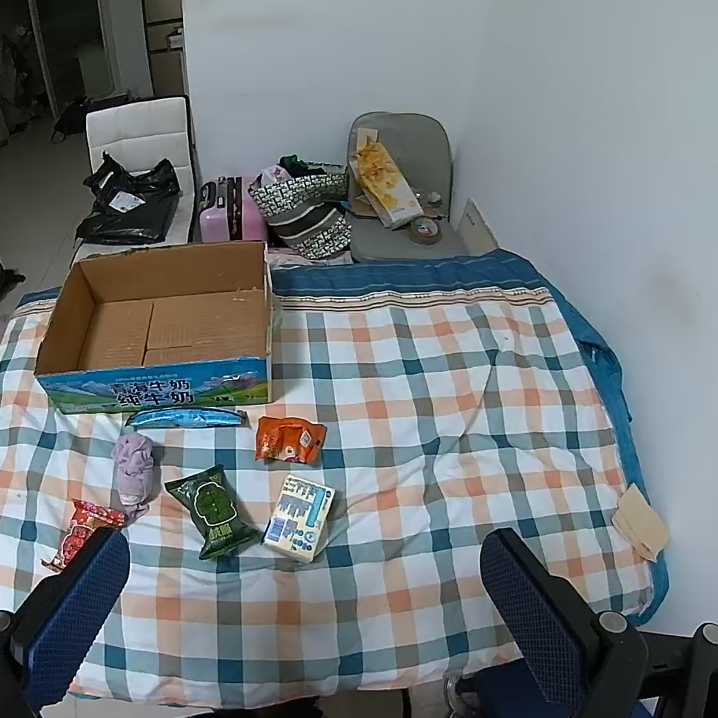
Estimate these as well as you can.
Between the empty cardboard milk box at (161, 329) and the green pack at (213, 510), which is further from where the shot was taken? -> The empty cardboard milk box
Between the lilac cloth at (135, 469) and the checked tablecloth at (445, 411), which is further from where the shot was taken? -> The checked tablecloth
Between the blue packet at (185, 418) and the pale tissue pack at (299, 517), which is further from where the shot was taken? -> The blue packet
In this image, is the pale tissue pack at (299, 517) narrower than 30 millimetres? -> No
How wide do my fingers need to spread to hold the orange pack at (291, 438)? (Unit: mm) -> About 61 millimetres
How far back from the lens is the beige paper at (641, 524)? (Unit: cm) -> About 50.4 centimetres
